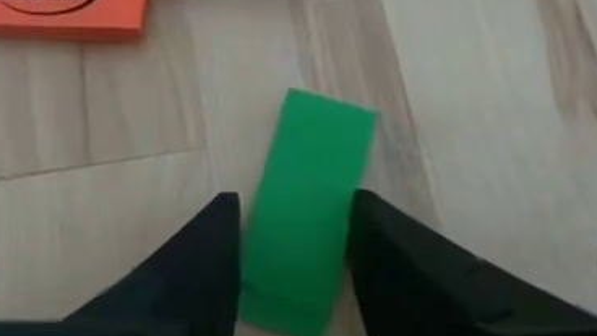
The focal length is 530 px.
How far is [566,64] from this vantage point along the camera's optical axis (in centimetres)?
13.1

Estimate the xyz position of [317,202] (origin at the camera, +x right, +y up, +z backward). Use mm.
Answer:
(3, -7, -110)

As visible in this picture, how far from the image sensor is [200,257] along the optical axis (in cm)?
7.6

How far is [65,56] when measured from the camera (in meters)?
0.11

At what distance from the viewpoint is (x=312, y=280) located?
4.23 inches

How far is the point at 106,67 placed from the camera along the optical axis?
0.374ft

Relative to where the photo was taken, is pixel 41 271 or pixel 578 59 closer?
pixel 41 271

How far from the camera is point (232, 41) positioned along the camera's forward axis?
0.393ft

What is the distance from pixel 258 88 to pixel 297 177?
0.076ft

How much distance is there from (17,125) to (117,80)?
24 mm

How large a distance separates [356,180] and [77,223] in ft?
0.19

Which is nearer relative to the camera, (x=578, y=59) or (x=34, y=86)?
(x=34, y=86)

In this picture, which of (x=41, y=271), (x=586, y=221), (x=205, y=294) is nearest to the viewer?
(x=205, y=294)

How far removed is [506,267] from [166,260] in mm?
78

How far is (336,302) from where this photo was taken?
111mm

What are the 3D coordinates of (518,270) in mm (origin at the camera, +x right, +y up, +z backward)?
(46, -21, -120)

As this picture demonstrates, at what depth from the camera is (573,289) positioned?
121 mm

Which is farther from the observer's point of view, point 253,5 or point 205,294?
point 253,5

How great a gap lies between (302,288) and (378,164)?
32mm

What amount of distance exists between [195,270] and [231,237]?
16 millimetres

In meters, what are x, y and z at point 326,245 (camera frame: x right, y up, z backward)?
(0.005, -0.015, -0.109)

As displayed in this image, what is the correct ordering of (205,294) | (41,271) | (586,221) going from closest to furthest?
1. (205,294)
2. (41,271)
3. (586,221)

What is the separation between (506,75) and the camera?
12.8 cm
